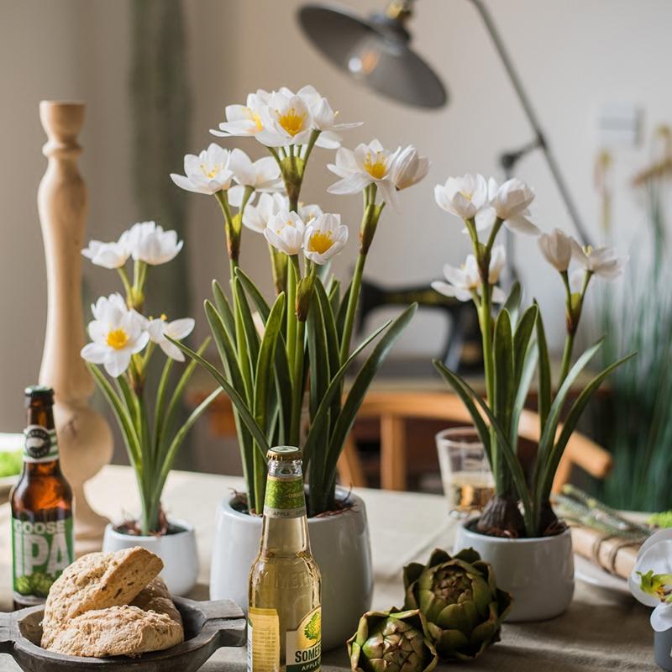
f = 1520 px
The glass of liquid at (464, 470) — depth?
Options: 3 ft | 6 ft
6 ft
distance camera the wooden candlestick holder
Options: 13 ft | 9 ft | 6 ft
6 ft
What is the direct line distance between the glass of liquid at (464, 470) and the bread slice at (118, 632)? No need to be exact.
2 ft
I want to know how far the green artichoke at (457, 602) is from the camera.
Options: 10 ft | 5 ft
5 ft
